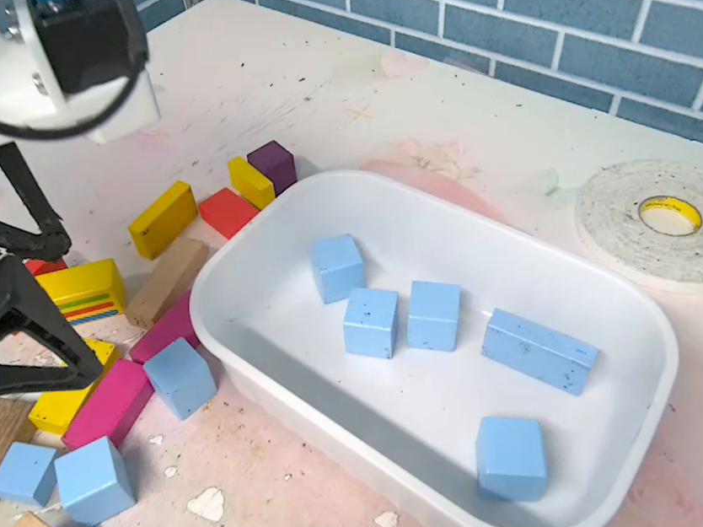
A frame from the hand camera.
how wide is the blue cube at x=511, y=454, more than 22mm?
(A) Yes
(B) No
A

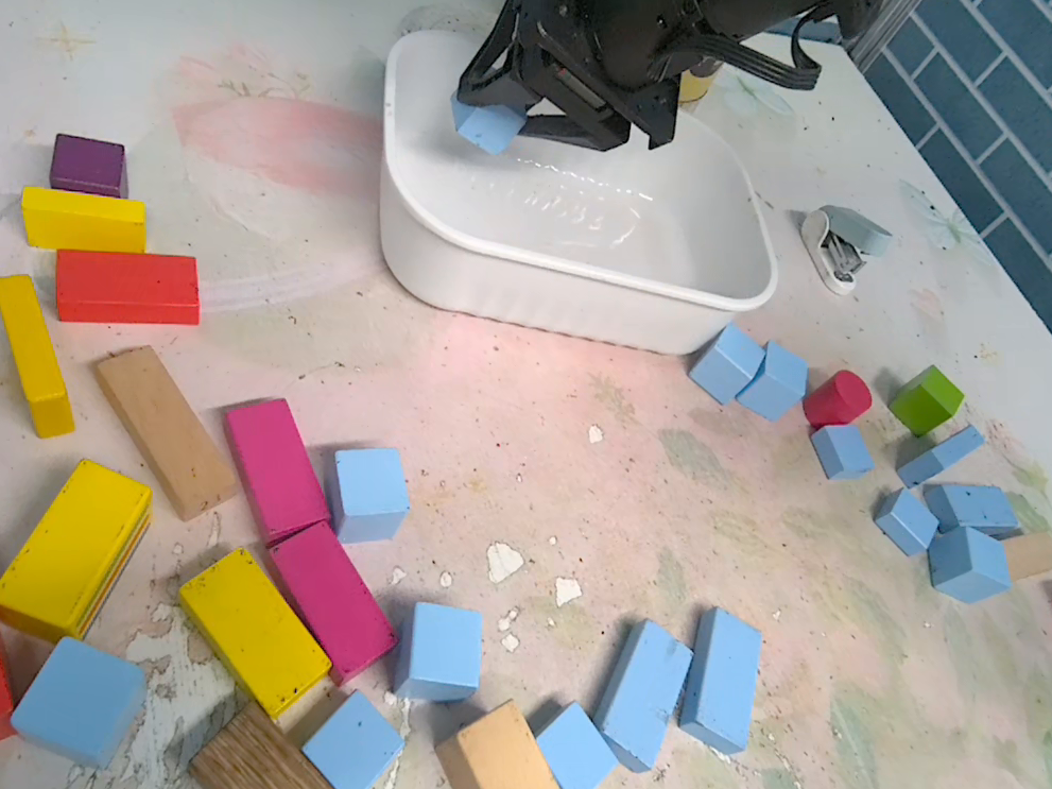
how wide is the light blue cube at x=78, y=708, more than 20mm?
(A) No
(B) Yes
B

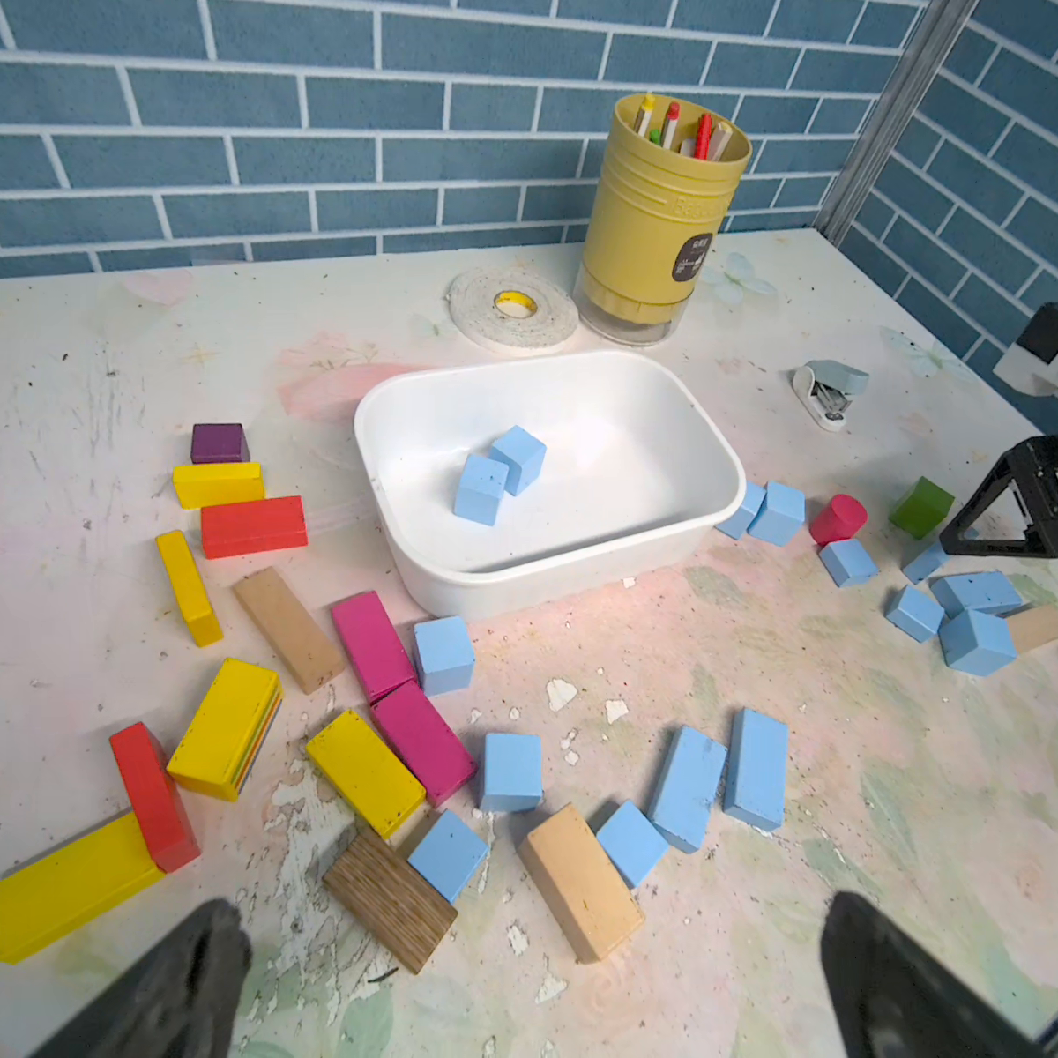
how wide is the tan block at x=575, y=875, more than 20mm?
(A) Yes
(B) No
A

